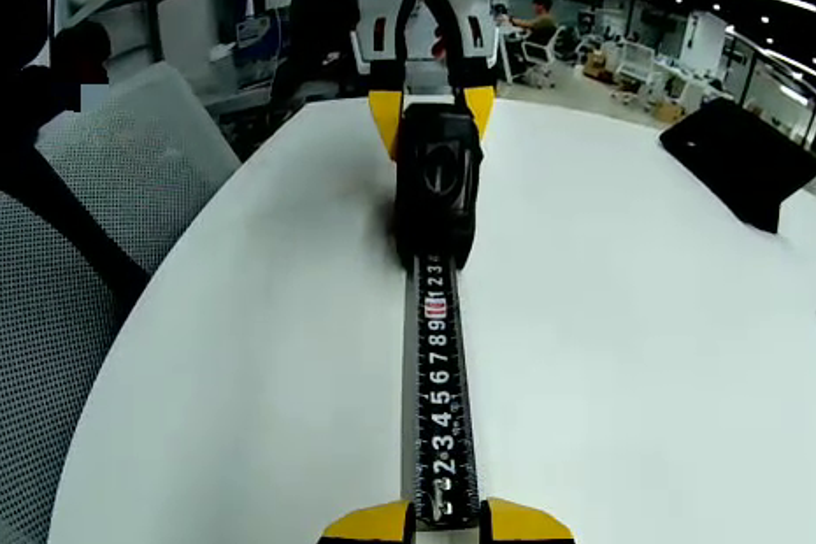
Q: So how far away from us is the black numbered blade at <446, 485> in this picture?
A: about 13 centimeters
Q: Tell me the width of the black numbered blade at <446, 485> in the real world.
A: about 2 centimeters
